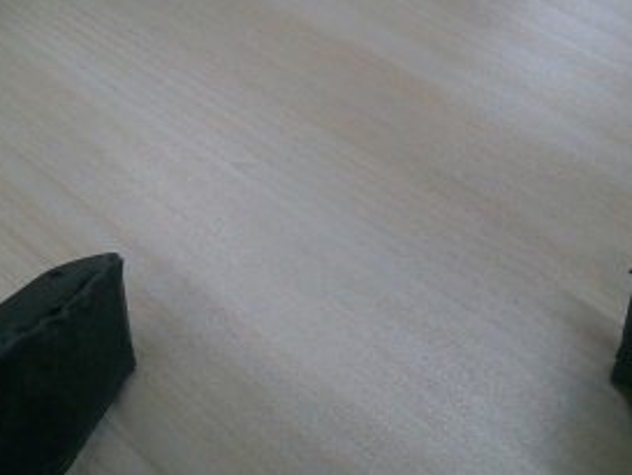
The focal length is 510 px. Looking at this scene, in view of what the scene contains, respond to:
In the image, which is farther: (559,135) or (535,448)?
(559,135)

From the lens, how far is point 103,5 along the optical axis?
5.61 inches

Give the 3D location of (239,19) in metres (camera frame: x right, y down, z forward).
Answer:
(-0.021, -0.060, 0.139)

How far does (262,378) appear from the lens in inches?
3.76

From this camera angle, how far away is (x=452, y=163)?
11.7 centimetres

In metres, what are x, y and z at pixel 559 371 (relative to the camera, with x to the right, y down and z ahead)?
(0.047, 0.026, 0.095)

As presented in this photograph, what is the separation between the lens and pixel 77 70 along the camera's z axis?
0.131m

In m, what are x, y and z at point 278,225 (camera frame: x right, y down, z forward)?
(-0.008, -0.003, 0.110)

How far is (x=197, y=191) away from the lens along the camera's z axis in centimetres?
11.4

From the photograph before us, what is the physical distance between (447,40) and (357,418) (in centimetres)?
10.0

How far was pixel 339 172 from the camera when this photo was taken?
11.6cm

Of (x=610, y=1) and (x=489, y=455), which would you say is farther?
(x=610, y=1)

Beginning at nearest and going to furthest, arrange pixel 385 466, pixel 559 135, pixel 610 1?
pixel 385 466
pixel 559 135
pixel 610 1

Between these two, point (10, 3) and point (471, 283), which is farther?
point (10, 3)

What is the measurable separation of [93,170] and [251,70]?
0.152ft

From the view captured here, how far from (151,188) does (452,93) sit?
0.252ft

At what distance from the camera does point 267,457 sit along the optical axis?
0.293ft

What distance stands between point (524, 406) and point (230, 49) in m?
0.110

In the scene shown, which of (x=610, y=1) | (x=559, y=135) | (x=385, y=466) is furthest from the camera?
(x=610, y=1)

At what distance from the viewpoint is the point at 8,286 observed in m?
0.105

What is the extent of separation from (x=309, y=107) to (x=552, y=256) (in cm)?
6.6

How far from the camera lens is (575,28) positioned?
0.446 feet
